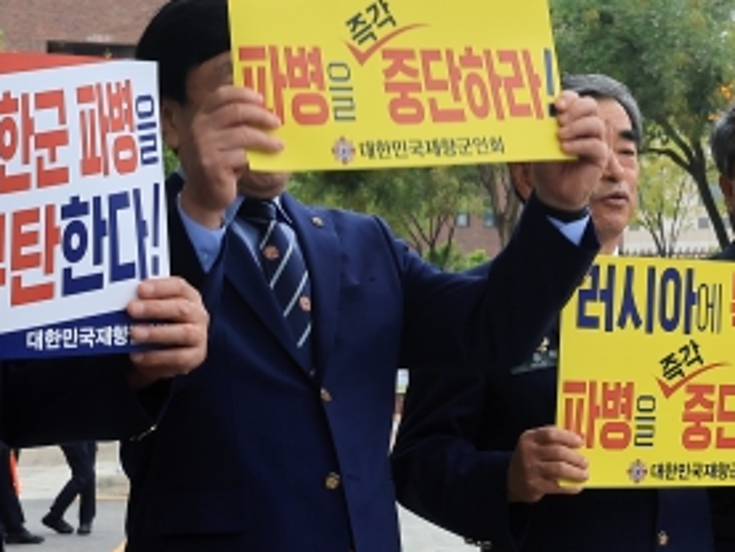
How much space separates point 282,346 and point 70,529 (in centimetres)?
1495

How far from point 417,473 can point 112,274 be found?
1388 mm

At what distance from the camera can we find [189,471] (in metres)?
3.86

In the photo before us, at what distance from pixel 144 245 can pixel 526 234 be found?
94cm

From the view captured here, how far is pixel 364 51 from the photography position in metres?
3.66

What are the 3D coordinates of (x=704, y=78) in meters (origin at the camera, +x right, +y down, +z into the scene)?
(5.10, -2.99, 29.72)

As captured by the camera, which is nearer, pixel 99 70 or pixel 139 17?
pixel 99 70

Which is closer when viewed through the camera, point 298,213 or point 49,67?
point 49,67

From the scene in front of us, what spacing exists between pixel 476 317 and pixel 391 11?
30.6 inches

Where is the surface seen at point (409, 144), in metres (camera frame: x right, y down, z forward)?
(0.08, -0.24, 3.64)

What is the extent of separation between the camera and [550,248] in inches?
155

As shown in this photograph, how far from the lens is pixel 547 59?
3814 mm

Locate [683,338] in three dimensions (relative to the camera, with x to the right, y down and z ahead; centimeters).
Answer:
(71, 14, 443)

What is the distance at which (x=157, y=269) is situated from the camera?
3351mm

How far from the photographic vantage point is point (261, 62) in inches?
139

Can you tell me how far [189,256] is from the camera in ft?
12.6

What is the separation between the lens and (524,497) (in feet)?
13.8

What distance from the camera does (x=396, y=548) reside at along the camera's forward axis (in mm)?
4033

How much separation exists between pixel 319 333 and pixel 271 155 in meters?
0.61

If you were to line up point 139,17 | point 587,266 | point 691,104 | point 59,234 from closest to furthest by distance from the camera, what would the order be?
point 59,234
point 587,266
point 691,104
point 139,17

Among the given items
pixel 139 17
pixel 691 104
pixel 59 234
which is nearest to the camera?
pixel 59 234

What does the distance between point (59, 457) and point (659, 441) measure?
2559 cm
